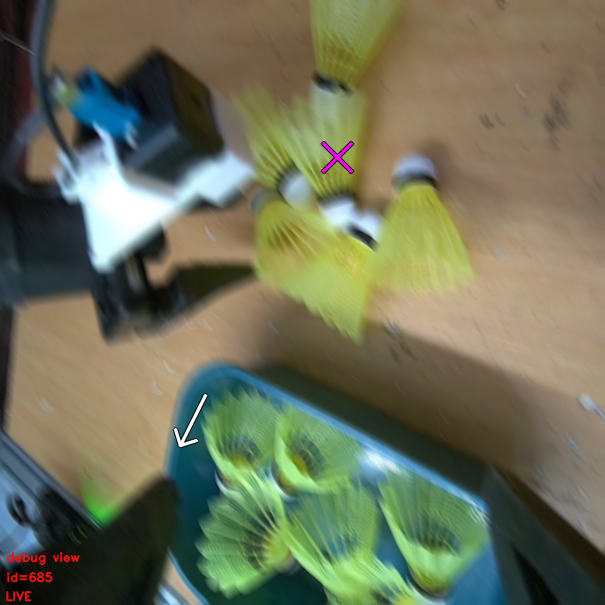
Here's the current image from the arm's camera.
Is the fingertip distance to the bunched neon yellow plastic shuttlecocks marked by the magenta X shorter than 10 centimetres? No.
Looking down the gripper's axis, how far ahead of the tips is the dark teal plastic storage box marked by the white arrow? 11.9 centimetres.
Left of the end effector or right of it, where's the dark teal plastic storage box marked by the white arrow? Left.
